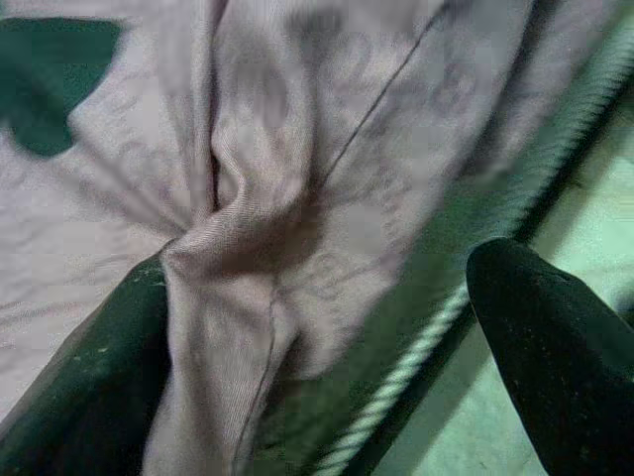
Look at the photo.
Question: depth check: the spot at [161, 340] vs the spot at [373, 219], which is farther
Answer: The spot at [373, 219] is the farther one.

Question: closer one? the spot at [603, 306] / the spot at [230, 66]
Answer: I'd say the spot at [603, 306].

Question: Report the depth value at the spot at [181, 339]. Report lengths in cm.
Answer: Around 7.0 cm.

Question: Which lies at the greater depth: the spot at [554, 399] or the spot at [256, 280]?
Answer: The spot at [256, 280], by depth.

